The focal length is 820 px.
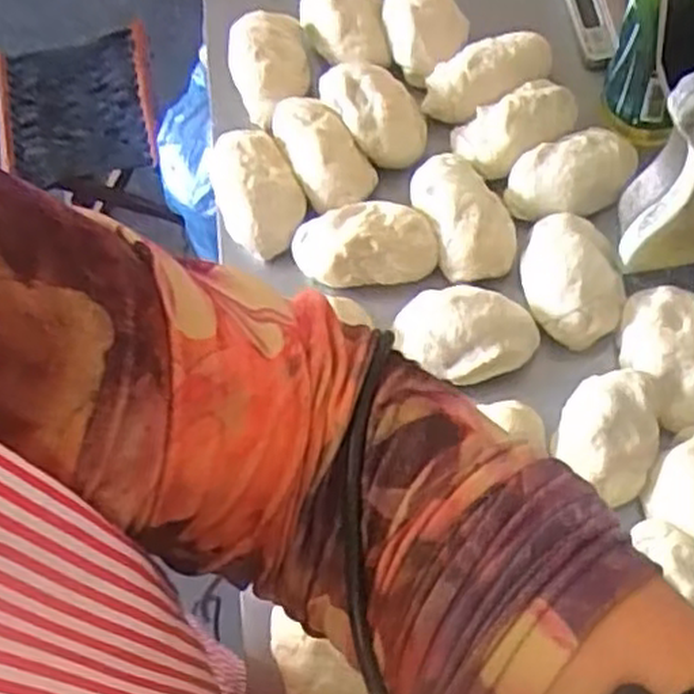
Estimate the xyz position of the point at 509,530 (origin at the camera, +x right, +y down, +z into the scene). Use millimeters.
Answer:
(42, 48, 206)

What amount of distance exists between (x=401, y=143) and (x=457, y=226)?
81 millimetres

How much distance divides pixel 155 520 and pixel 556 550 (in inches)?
4.35

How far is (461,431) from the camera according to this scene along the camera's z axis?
23.5 cm

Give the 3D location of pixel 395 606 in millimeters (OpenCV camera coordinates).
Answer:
(13, 69, 213)

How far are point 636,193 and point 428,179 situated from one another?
0.474 ft

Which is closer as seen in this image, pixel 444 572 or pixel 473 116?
pixel 444 572

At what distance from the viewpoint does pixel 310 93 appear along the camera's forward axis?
641mm

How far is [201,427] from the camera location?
222mm

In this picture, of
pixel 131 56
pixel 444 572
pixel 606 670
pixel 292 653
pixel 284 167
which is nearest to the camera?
pixel 606 670

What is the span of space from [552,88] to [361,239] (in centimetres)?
19.0

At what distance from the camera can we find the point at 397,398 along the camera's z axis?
9.63 inches

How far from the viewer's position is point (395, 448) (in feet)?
0.756

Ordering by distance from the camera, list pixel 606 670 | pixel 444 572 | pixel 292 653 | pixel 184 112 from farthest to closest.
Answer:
pixel 184 112 → pixel 292 653 → pixel 444 572 → pixel 606 670

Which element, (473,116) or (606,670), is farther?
(473,116)

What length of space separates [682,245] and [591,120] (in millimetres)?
137

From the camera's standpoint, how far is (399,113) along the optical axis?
1.962 feet

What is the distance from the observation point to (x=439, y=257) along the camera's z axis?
0.565 meters

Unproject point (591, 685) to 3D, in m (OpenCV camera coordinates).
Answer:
(0.057, 0.079, 0.182)

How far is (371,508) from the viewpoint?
225mm

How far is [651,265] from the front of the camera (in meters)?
0.534

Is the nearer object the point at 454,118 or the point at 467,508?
the point at 467,508

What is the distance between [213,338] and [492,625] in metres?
0.107
